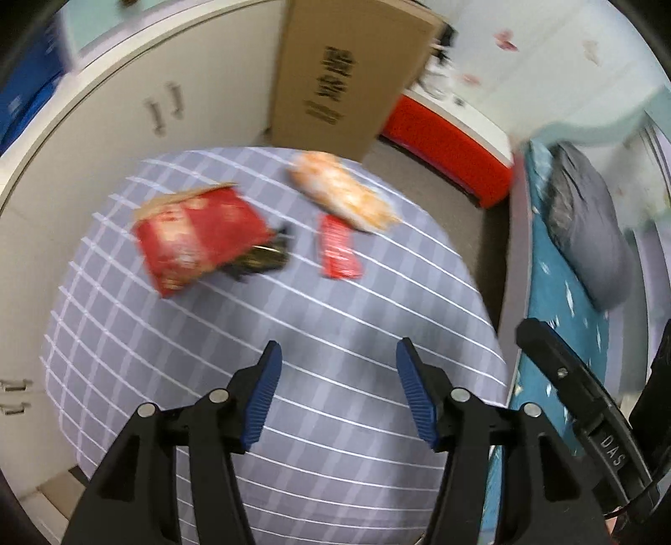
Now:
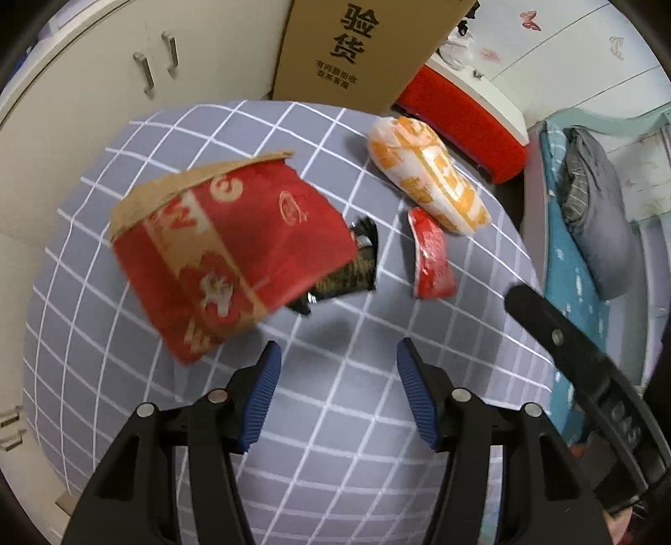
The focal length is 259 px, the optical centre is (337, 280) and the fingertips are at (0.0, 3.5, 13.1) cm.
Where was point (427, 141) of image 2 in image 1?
[330, 165]
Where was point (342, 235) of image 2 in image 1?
[259, 228]
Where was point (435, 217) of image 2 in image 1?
[342, 219]
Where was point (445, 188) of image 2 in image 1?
[345, 196]
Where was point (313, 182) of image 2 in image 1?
[256, 200]
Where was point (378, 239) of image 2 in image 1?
[290, 234]
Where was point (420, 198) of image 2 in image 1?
[325, 206]
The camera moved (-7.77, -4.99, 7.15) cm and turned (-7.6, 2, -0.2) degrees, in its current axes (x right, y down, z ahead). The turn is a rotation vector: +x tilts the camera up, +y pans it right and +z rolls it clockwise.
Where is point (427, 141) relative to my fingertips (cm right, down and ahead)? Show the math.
Same point in image 1: (330, 165)
Lens distortion: too large to triangulate
Depth by eye ≈ 14.6 cm
Right of the camera ≈ 6.0 cm
Down from the camera ≈ -9.2 cm
Offset = (right, down, depth) - fingertips = (6.0, -9.2, 14.6) - (0.0, 3.5, 13.1) = (6.0, -12.7, 1.5) cm
Between the fingers? no
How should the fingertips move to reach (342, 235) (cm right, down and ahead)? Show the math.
Same point in image 1: (259, 228)
Lens distortion: small
Corrected for the turn = (259, 228) rotated by (7.6, -2, 0.2) degrees = (246, 190)
Parallax in x = 246 - 342 = -96 px
Pixels from centre = 246 - 337 = -91 px
Depth = (focal length * move right - pixels from centre * move ahead) / parallax = (259 * (-7.77) - (-91) * 7.15) / (-96) = (-2012.43 - (-650.65)) / (-96) = -1361.78 / (-96) = 14.2 cm
Right of the camera = (x - centre x) * depth / focal length = (342 - 337) * 14.2 / 259 = 0.3 cm
Down from the camera = (y - centre y) * depth / focal length = (235 - 280) * 14.2 / 259 = -2.5 cm
Offset = (right, down, depth) - fingertips = (0.3, -2.5, 14.2) - (0.0, 3.5, 13.1) = (0.3, -6.0, 1.1) cm
Between the fingers? no
